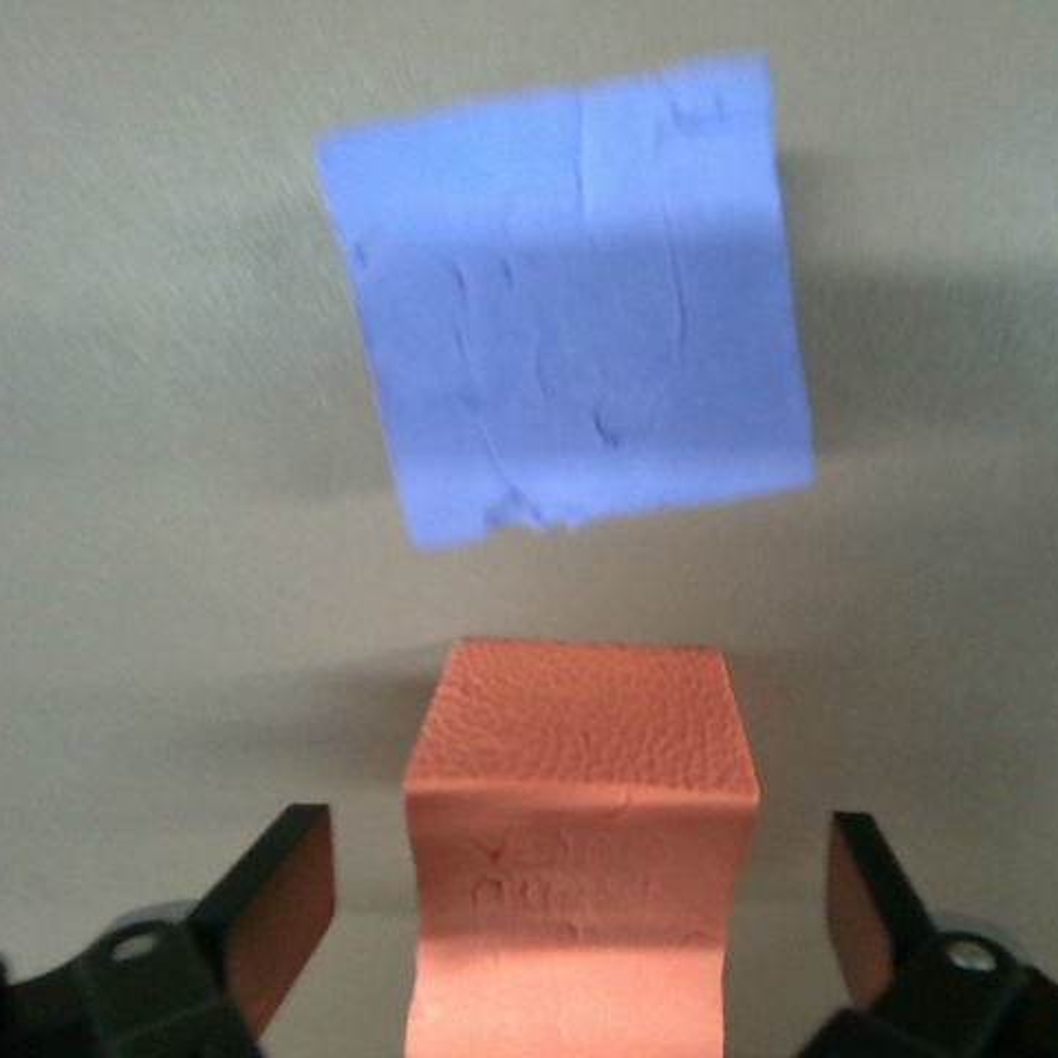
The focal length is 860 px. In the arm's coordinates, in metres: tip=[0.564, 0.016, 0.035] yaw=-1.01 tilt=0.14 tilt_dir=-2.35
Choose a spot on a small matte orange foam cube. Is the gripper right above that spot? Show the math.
Small matte orange foam cube: at (580, 787)
Where the gripper would land: (581, 861)
Gap right in the picture ≈ 0.001 m
Gap up in the picture ≈ 0.026 m
Picture right, in the arm's axes = (cos(yaw), sin(yaw)) = (cos(-1.01), sin(-1.01)) = (0.532, -0.847)
Picture up, in the arm's axes = (-sin(yaw), cos(yaw)) = (0.847, 0.532)
Move = gap right · picture right + gap up · picture up = 0.001 · (0.532, -0.847) + 0.026 · (0.847, 0.532) = (0.023, 0.013) m
Goal = tip + move = (0.564, 0.016) + (0.023, 0.013) = (0.587, 0.029) m
Distance to move = √(0.023² + 0.013²) = 0.026 m
Lined up (within 0.02 m)? 0.026 ≥ 0.02, so no
